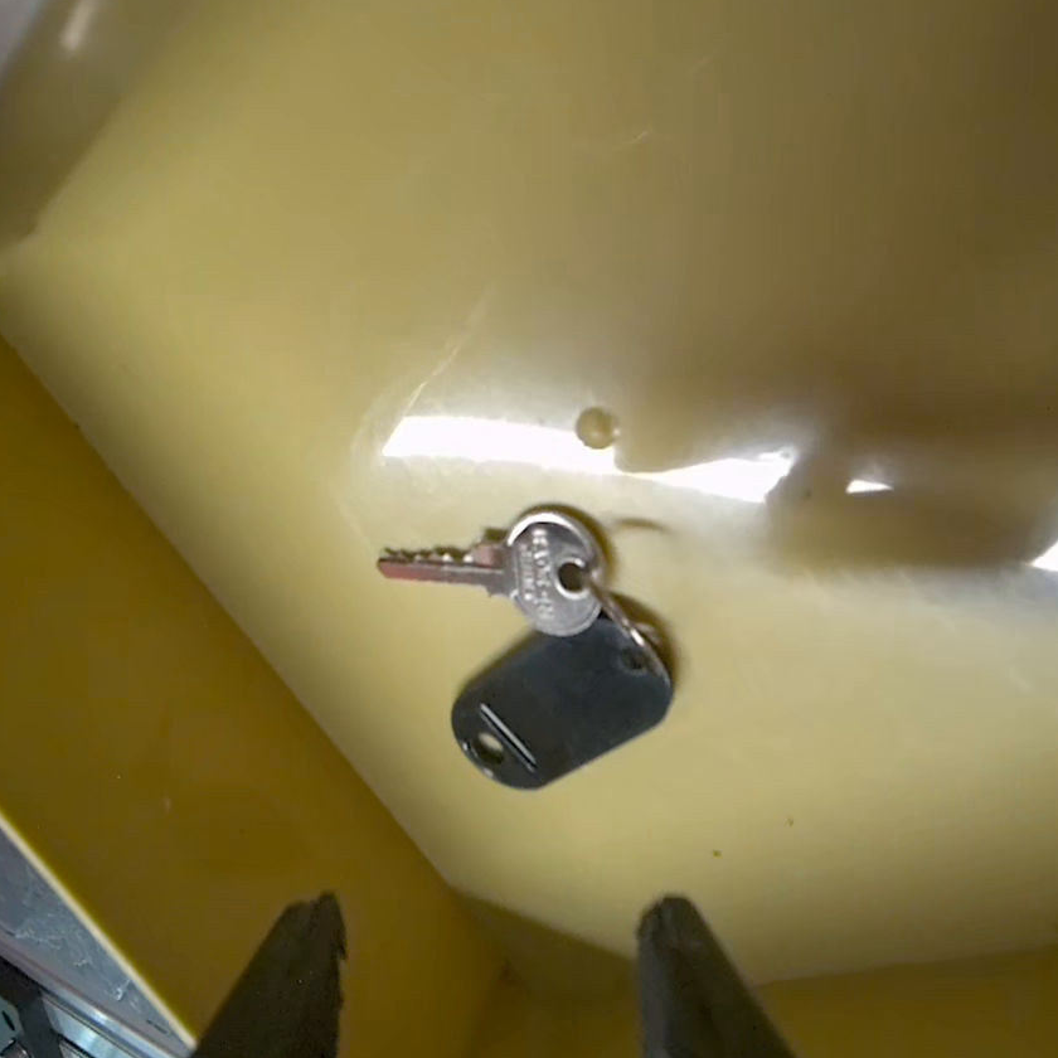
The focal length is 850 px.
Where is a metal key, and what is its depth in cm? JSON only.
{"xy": [537, 567], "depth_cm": 13.4}
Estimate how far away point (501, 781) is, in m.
0.158
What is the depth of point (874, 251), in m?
0.097
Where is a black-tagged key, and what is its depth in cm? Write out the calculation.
Location: (580, 693)
Edges: (527, 641), (590, 760)
Apparent span = √((590 − 527)² + (760 − 641)²) = 135 px
Actual span ≈ 2.3 cm
Distance = focal length × actual span / apparent span = 850 × 2.3 / 135 = 14.5 cm
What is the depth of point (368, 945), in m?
0.165
